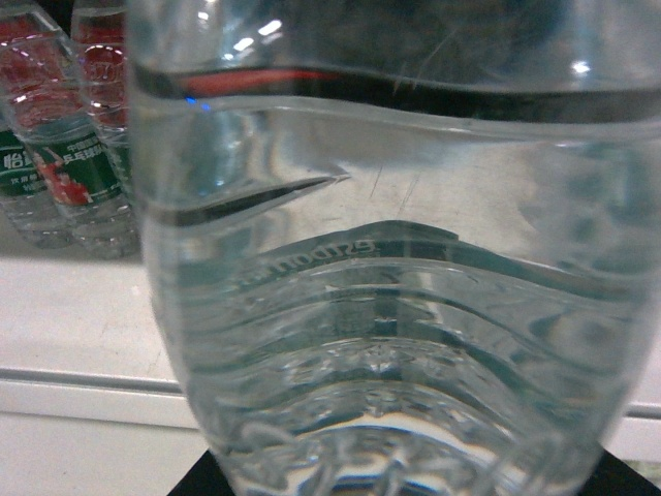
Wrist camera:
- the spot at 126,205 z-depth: 33.7 centimetres
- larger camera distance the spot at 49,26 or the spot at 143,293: the spot at 143,293
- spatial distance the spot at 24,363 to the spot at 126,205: 13.6 centimetres
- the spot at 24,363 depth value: 28.9 centimetres
